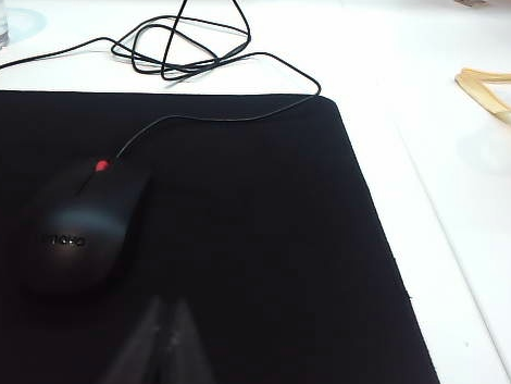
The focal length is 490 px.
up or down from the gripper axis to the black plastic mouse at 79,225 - Down
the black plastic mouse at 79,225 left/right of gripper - Left
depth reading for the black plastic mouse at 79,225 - 24.9 cm
